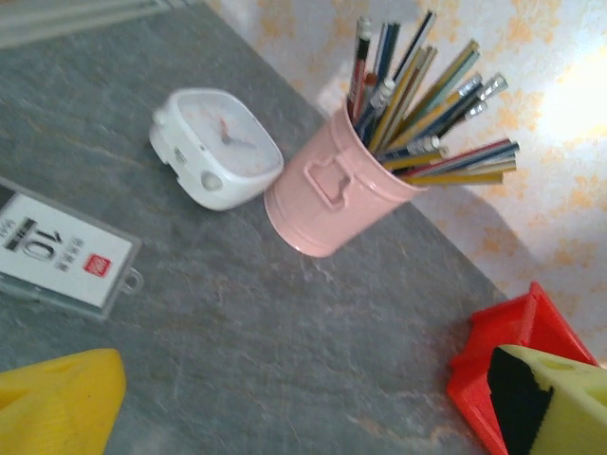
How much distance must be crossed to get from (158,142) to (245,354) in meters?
0.164

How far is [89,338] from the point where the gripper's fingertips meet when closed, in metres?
0.160

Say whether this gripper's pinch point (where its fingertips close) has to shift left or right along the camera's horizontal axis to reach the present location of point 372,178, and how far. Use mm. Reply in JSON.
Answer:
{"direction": "right", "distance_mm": 50}

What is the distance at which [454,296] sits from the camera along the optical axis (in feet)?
1.494

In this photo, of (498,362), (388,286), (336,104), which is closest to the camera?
(498,362)

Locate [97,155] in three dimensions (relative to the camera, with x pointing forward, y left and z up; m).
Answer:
(0.260, 0.142, 0.051)

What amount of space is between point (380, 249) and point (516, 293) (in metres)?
0.305

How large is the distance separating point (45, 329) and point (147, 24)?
0.309 meters

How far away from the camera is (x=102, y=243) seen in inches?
8.74

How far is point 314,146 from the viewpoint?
11.42 inches

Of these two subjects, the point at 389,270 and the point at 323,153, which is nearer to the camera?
the point at 323,153

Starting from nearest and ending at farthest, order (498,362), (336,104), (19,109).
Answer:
(498,362) < (19,109) < (336,104)

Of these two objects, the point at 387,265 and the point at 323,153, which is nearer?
the point at 323,153

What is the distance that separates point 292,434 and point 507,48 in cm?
42.4

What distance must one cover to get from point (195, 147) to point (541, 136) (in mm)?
396

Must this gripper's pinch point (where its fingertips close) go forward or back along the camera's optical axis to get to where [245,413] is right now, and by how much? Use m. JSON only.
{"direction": "forward", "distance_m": 0.138}

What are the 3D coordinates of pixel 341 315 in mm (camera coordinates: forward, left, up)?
(324, -37, -75)

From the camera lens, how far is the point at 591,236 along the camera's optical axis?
47.9 centimetres

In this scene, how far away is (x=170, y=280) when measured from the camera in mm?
247

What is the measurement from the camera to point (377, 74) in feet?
0.942

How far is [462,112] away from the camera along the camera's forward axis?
0.277 m

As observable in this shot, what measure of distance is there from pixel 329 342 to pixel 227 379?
0.095m

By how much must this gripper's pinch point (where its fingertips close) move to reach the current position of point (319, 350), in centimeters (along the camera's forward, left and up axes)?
(19.8, -1.5, -6.1)

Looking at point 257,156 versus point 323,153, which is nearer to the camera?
point 323,153

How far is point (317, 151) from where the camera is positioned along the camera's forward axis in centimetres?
28.4

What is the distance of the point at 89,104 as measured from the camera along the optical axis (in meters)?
0.278

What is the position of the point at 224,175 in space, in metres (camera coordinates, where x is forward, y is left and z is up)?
(0.261, 0.052, 0.037)
